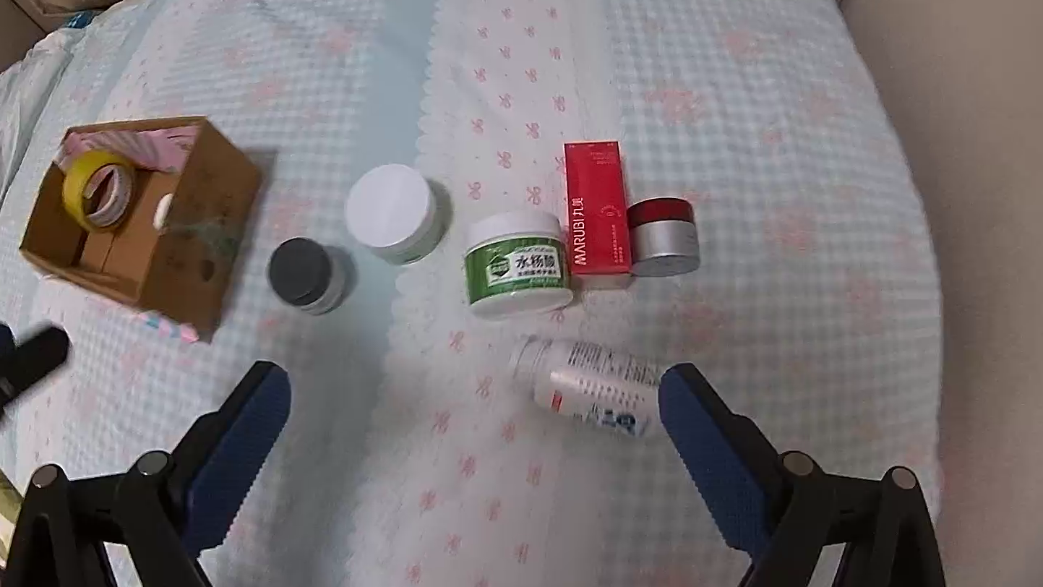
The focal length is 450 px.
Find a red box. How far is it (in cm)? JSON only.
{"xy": [596, 196], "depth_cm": 30.6}
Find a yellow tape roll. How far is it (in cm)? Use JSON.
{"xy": [94, 174], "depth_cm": 36.9}
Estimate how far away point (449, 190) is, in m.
0.37
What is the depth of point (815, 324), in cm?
27.1
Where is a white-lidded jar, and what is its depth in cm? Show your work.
Location: (515, 252)
Edge pixels: (465, 271), (565, 255)
Apparent size = √((565 − 465)² + (271 − 255)²) = 101 px
Actual size ≈ 6.7 cm
Depth = focal length × actual size ÷ apparent size = 450 × 6.7 ÷ 101 = 29.9 cm
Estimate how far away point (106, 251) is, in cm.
41.3
